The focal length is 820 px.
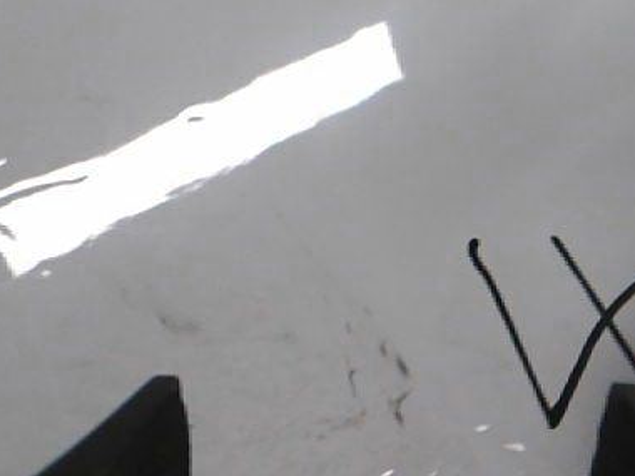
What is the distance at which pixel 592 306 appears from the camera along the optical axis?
0.26 metres

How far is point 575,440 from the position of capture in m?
0.24

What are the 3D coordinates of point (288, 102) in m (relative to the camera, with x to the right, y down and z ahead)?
(-0.009, -0.043, 0.262)

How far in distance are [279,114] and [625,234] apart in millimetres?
121

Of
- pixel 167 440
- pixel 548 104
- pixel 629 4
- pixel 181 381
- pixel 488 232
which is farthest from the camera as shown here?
pixel 629 4

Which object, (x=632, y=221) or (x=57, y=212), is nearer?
(x=57, y=212)

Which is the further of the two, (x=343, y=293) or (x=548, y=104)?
(x=548, y=104)

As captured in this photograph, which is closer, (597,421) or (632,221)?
(597,421)

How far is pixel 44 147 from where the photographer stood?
0.24 meters

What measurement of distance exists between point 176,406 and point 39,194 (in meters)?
0.15

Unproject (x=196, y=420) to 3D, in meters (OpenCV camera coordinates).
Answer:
(-0.031, 0.048, 0.223)

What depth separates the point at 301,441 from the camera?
0.23 m

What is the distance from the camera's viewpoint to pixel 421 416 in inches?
9.20

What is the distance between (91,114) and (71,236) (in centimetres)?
3.9

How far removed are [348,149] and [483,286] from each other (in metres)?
0.06

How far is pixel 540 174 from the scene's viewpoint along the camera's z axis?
10.61 inches

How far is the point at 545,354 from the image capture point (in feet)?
0.81

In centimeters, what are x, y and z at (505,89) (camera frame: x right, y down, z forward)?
(6.5, -5.2, 27.9)

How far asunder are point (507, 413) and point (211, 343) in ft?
0.29

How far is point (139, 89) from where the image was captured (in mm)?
255

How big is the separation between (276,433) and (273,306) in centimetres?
3.5

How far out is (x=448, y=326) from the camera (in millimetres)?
245

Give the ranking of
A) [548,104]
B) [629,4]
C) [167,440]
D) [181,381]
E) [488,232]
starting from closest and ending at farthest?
[167,440] → [181,381] → [488,232] → [548,104] → [629,4]
